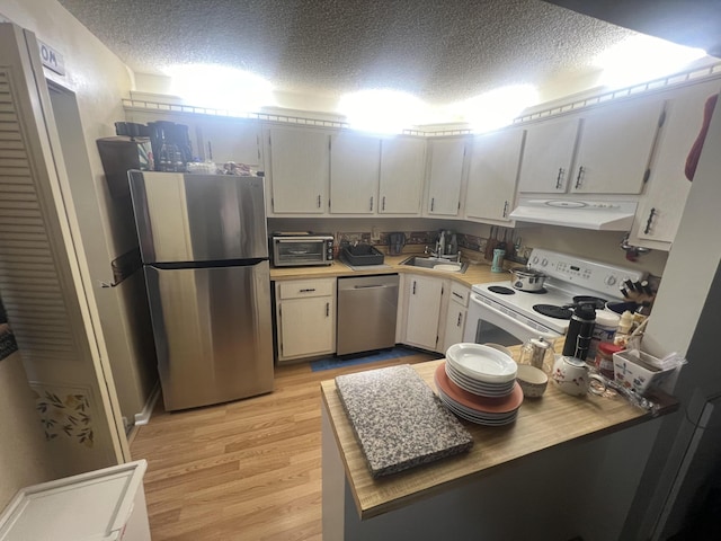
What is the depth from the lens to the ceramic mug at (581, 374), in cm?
89.7
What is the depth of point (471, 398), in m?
0.774
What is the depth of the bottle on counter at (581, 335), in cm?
91.4
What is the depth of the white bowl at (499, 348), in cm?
95.4
